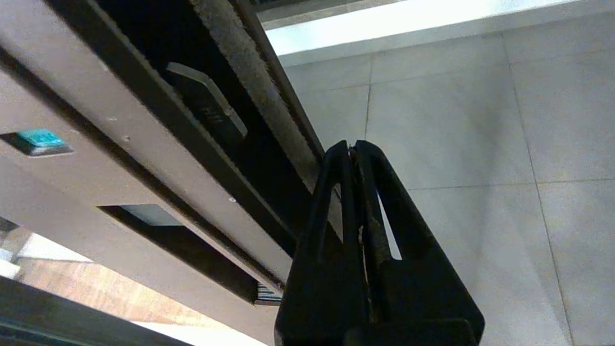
1. How much extra distance from the camera does the spot at 486,2 have compared with the spot at 547,285? (Unit: meters)
The spot at 486,2 sits 0.428 m further back.
2. Camera-to-spot at 487,127 range? (Unit: meters)
Depth: 1.186 m.
3. The spot at 446,69: less than 2 m from camera? Return a boolean.
true
4. What's the depth of the spot at 35,265 in this frame? (Unit: meters)
Somewhere near 1.726 m.
5. Looking at this photo, what's the depth of the spot at 492,155? (Unit: meters)
I'd estimate 1.131 m.
6. For this image, determine the depth of the spot at 491,236. (Unit: meters)
That's 1.019 m.
7. How long would a straight line from the spot at 547,285 to the spot at 486,2 be? (Unit: meters)
Around 1.039 m, point to point.
8. how far apart the spot at 446,69 and the spot at 492,155
(Unit: meters)
Around 0.421 m, point to point.
